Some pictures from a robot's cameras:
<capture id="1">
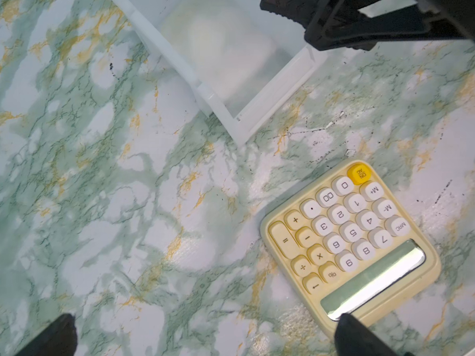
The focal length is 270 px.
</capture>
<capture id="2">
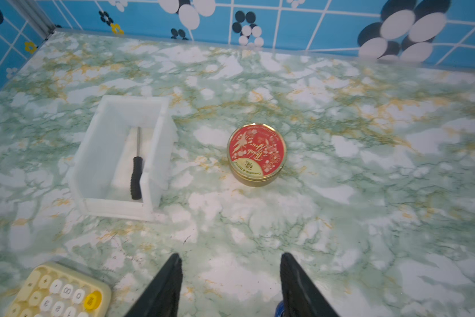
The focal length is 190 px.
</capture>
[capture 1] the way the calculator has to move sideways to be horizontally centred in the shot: left.
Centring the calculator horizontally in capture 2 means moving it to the right.
